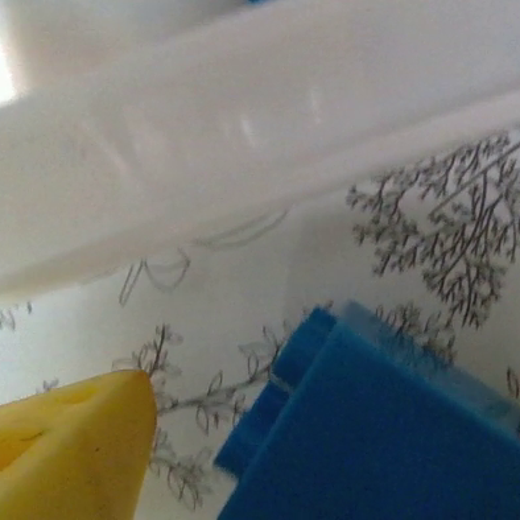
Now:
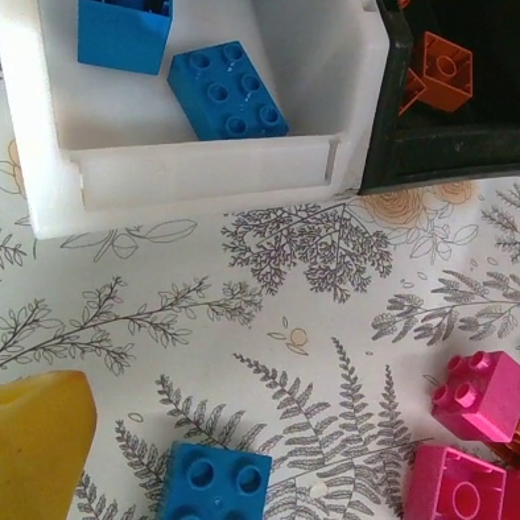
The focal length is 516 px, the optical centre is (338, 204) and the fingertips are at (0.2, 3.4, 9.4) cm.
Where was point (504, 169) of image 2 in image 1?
out of view
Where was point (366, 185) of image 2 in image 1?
out of view
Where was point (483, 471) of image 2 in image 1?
out of view
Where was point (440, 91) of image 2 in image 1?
out of view
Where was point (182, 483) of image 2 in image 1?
out of view
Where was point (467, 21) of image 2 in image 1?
out of view
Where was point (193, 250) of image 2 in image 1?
[296, 249]
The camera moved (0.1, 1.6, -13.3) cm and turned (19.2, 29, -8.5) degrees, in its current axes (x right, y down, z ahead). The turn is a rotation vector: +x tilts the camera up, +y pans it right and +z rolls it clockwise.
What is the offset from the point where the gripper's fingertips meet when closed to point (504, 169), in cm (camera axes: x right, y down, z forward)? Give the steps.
In image 1: out of view, so can't triangulate
Estimated depth ≈ 25.9 cm
Right of the camera = (x - centre x) · depth / focal length = (504 - 338) · 25.9 / 516 = 8.3 cm
Down from the camera = (y - centre y) · depth / focal length = (169 - 204) · 25.9 / 516 = -1.8 cm
From the fingertips = (right, down, depth) - fingertips = (8.3, -1.8, 25.9) - (0.2, 3.4, 9.4) = (8.1, -5.2, 16.5) cm
Between the fingers? no
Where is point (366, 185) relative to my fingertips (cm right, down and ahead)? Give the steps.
In image 1: out of view, so can't triangulate
Estimated depth ≈ 21.8 cm
Right of the camera = (x - centre x) · depth / focal length = (366 - 338) · 21.8 / 516 = 1.2 cm
Down from the camera = (y - centre y) · depth / focal length = (185 - 204) · 21.8 / 516 = -0.8 cm
From the fingertips = (right, down, depth) - fingertips = (1.2, -0.8, 21.8) - (0.2, 3.4, 9.4) = (1.0, -4.2, 12.4) cm
Between the fingers? no
